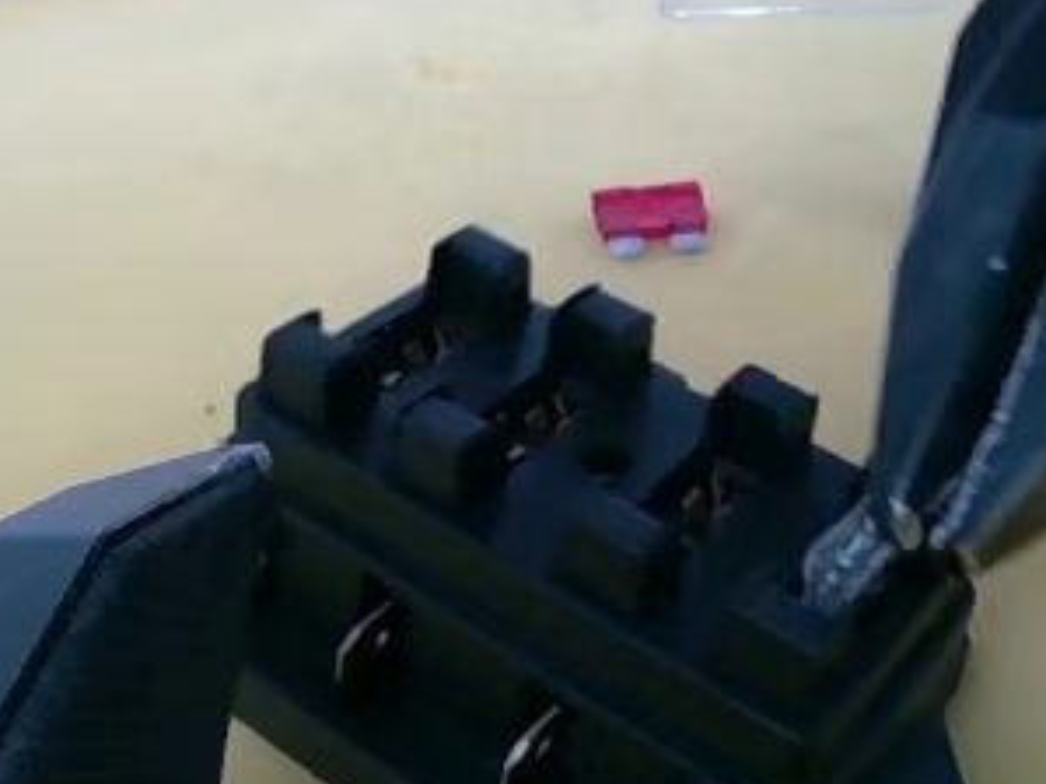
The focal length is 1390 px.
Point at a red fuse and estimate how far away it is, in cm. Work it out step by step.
Position in the image: (666, 208)
Opposite edges: (597, 225), (709, 214)
Size in pixels = √((709 - 597)² + (225 - 214)²) = 113 px
Real size ≈ 1.9 cm
Depth = focal length · real size / size in pixels = 1390 · 1.9 / 113 = 23.4 cm
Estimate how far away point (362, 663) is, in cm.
12.7
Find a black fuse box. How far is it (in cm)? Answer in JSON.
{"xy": [543, 645], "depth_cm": 11.7}
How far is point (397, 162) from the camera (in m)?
0.272
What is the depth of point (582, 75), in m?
0.315
